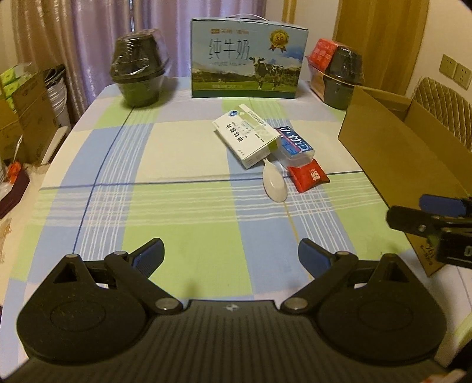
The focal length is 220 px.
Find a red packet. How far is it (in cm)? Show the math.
Position in the image: (309, 176)
Edge pixels: (304, 165), (313, 187)
Apparent span = sqrt((313 - 304)^2 + (187 - 165)^2) = 24 px
Physical span: about 3.6 cm
Distance = focal length * physical span / apparent span = 220 * 3.6 / 24 = 33.0 cm
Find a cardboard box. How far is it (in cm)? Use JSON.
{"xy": [407, 153], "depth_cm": 24.3}
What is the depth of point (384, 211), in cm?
29.3
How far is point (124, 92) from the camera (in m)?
0.419
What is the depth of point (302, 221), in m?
0.276
